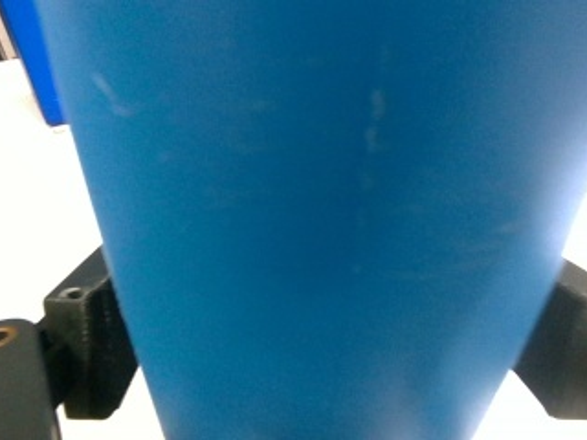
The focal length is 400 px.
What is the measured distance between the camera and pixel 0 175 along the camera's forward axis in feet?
0.796

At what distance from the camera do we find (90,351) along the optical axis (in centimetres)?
6.5

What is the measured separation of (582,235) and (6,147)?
1.183 feet

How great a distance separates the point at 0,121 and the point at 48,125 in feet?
0.148

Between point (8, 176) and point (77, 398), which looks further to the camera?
point (8, 176)

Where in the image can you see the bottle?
[345,209]

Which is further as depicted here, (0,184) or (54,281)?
(0,184)

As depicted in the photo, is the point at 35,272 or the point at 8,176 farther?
the point at 8,176

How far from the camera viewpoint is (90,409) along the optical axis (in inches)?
2.65

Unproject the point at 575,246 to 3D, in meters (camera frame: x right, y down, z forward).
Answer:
(0.137, 0.013, 0.200)

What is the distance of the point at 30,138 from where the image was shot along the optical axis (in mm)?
283

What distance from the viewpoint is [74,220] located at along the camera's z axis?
0.208 m

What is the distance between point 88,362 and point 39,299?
12.4 centimetres

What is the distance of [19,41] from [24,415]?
0.986 ft

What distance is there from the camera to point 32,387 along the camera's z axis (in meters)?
0.051

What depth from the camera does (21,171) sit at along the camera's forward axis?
24.6 cm

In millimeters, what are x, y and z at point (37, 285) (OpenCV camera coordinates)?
(-113, 29, 170)

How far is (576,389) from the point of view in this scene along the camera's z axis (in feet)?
0.229
